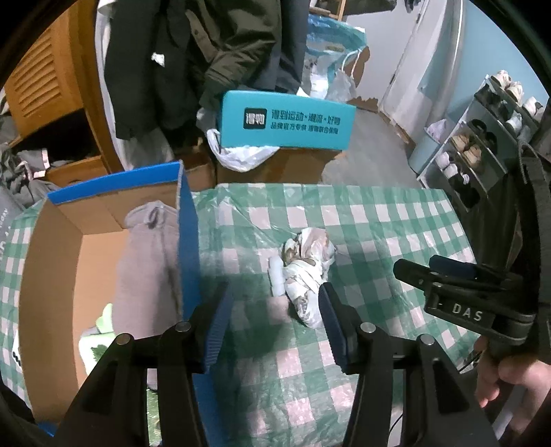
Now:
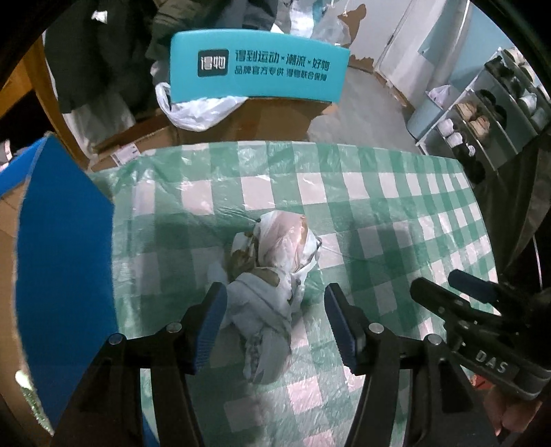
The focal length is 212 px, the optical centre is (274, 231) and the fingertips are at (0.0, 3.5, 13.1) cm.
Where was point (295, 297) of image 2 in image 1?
[324, 277]
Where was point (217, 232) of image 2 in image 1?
[274, 239]
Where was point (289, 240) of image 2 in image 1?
[319, 243]
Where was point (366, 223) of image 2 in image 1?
[367, 238]
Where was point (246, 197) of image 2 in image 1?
[290, 219]
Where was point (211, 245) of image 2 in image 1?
[270, 247]
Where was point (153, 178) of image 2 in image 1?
[230, 203]
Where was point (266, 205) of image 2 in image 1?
[302, 225]
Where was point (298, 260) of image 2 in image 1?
[324, 256]
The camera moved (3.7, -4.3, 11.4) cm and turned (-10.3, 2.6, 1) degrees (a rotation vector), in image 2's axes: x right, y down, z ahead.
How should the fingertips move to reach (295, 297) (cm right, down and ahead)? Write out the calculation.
In image 1: (324, 277)
Lens distortion: small
With the camera's turn undone = (324, 277) rotated by (10.3, -2.6, -1) degrees = (313, 237)
Disparity in y = 237 - 297 = -60 px
Pixels from centre = 237 - 231 = 6 px
Depth = (focal length * move down - pixels from centre * move ahead) / disparity = (212 * (-4.3) - 6 * 11.4) / (-60) = (-911.6 - 68.4) / (-60) = -980 / (-60) = 16.3 cm
Right of the camera ≈ 1.7 cm
Down from the camera ≈ 5.3 cm
From the fingertips = (right, down, depth) - fingertips = (1.7, 5.3, 16.3) - (0.0, 3.5, 13.1) = (1.7, 1.8, 3.2) cm
Between the fingers? no
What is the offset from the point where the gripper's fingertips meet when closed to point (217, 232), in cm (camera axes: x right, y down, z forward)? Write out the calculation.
In image 1: (274, 239)
Lens distortion: small
With the camera's turn undone = (274, 239) rotated by (10.3, -2.6, -1) degrees = (264, 201)
Disparity in x = 264 - 217 = 47 px
Pixels from centre = 264 - 274 = -10 px
Depth = (focal length * move right - pixels from centre * move ahead) / disparity = (212 * 3.7 - (-10) * 11.4) / 47 = (784.4 - (-114)) / 47 = 898.4 / 47 = 19.1 cm
Right of the camera = (x - centre x) * depth / focal length = (217 - 274) * 19.1 / 212 = -5.1 cm
Down from the camera = (y - centre y) * depth / focal length = (232 - 231) * 19.1 / 212 = 0.1 cm
From the fingertips = (right, down, depth) - fingertips = (-5.1, 0.1, 19.1) - (0.0, 3.5, 13.1) = (-5.1, -3.4, 6.0) cm
Between the fingers? no
